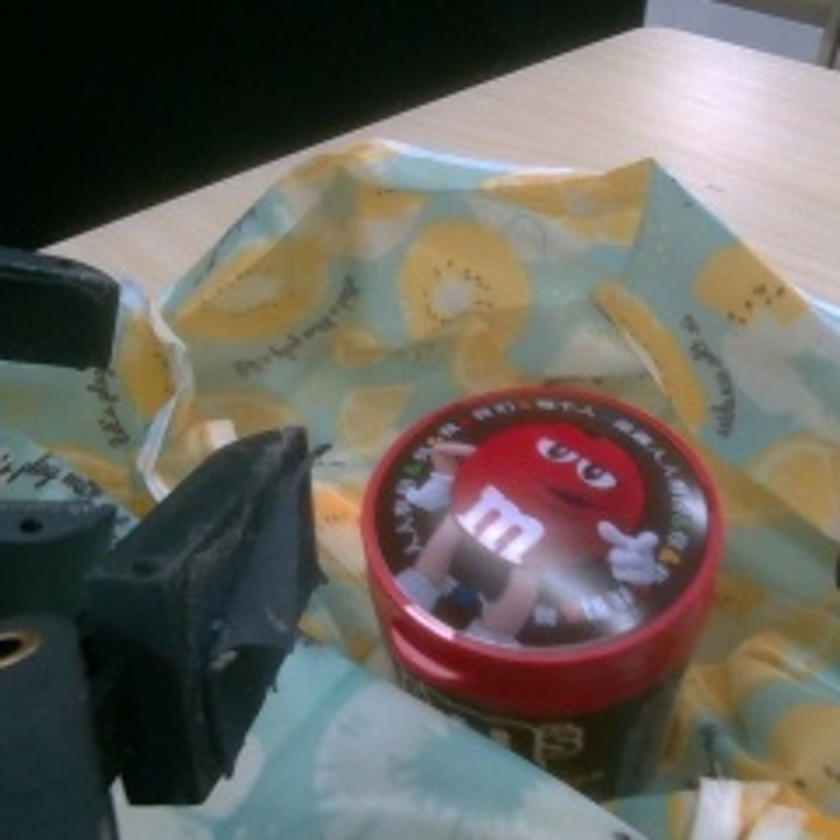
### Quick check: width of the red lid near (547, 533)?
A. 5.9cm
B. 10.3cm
A

